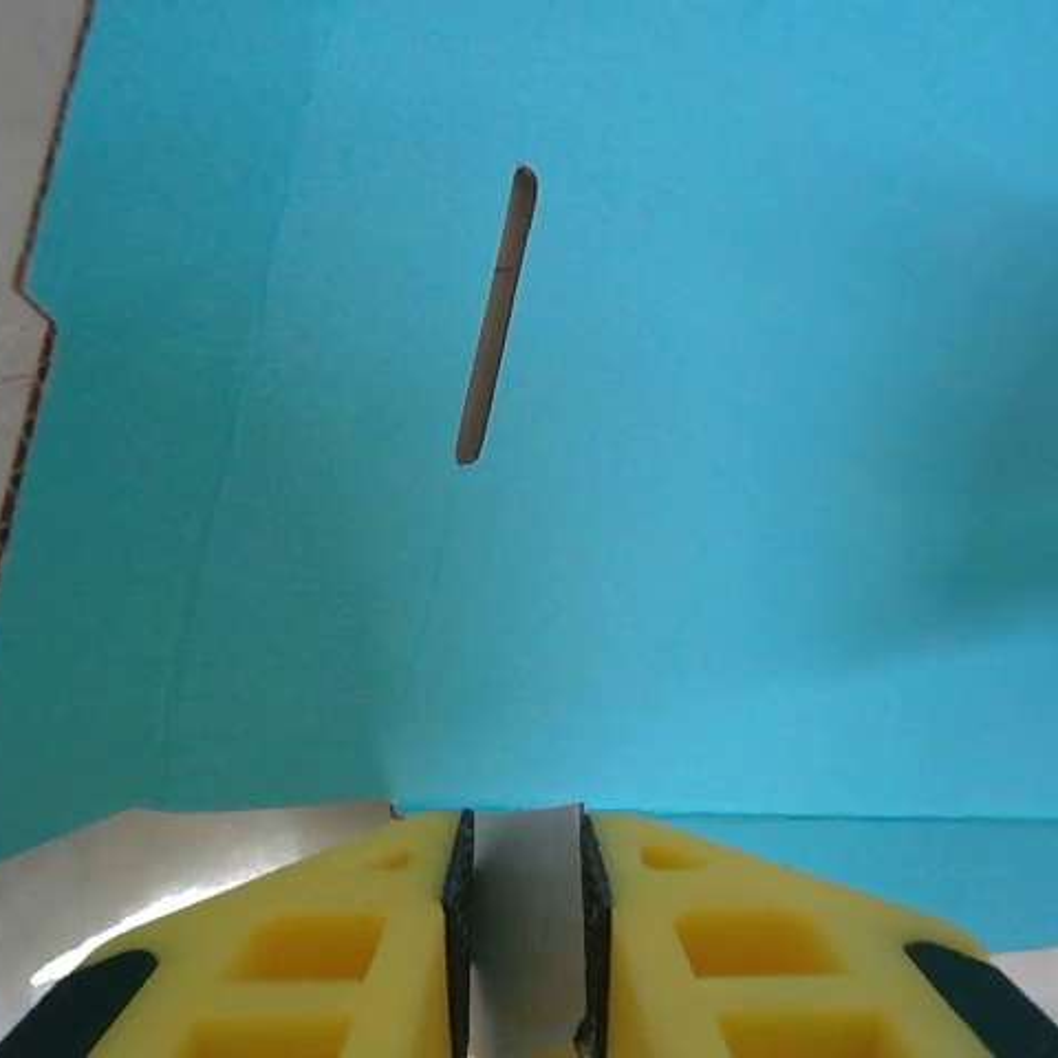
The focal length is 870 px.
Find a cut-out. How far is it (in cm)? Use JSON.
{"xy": [523, 181], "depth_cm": 11.8}
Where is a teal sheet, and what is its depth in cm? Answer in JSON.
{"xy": [871, 364], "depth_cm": 15.5}
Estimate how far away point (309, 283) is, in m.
0.10
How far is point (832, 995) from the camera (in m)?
0.06
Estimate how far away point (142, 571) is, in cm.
9.9
